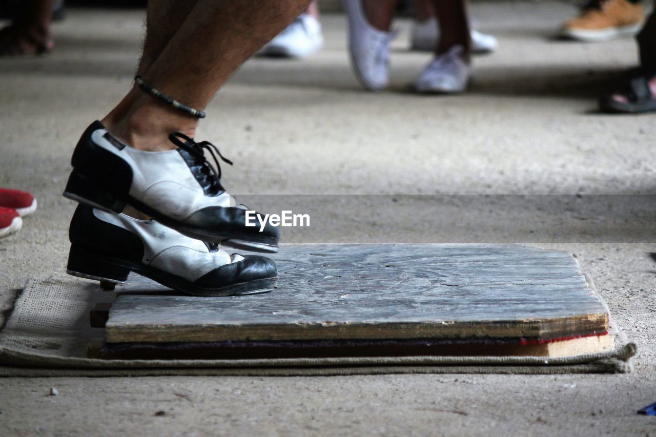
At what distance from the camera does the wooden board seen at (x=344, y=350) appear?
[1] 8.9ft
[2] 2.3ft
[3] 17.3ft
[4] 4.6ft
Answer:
4
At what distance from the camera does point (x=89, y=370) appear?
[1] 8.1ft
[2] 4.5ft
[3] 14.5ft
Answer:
2
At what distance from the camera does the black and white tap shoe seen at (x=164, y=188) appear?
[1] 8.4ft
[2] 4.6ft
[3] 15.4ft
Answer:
2
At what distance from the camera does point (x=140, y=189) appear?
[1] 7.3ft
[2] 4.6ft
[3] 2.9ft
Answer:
2
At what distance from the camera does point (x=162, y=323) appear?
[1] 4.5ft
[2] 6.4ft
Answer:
1
